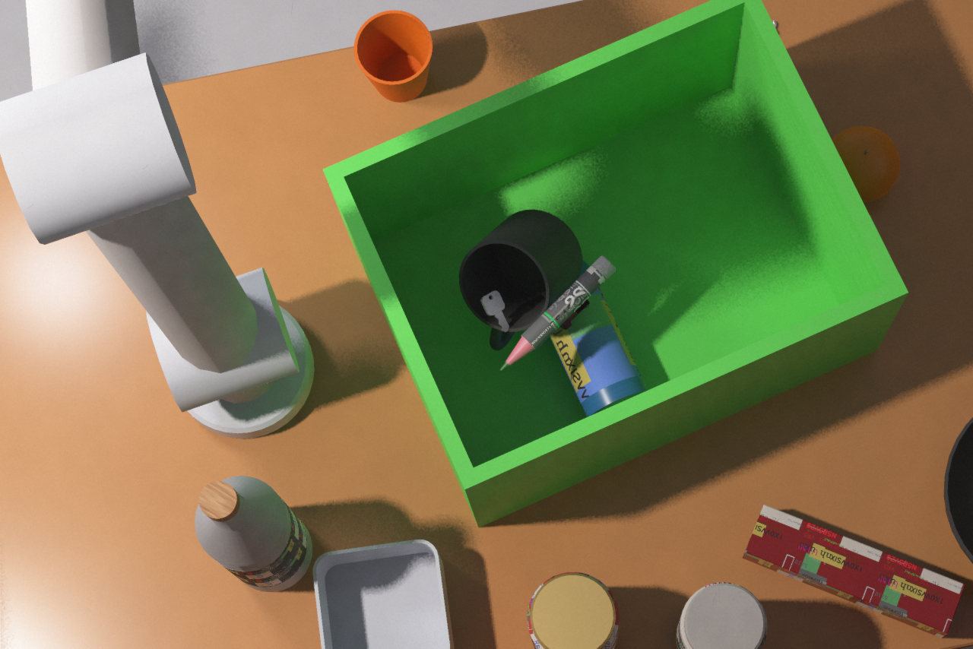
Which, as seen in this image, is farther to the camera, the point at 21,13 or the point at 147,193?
the point at 21,13

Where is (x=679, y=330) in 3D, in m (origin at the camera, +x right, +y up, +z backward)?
(0.178, -0.005, -2.120)

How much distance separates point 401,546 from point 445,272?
27.1 cm

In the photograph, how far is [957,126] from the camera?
2.155 meters

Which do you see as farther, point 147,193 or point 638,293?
point 638,293

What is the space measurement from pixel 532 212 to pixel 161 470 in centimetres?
41.9

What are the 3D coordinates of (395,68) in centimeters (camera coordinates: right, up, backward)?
(-8.7, 24.4, -219.0)

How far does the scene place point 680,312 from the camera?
2124mm

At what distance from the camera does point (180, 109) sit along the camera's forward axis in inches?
86.44

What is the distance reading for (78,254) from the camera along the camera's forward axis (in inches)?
85.33

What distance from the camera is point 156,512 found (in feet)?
6.915

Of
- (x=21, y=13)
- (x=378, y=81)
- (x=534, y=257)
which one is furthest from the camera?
(x=21, y=13)

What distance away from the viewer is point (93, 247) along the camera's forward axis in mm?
2168

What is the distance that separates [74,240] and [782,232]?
66.4 centimetres

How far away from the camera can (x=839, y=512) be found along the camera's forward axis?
6.817 feet

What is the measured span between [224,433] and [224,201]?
0.228m

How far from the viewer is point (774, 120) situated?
204.6 centimetres
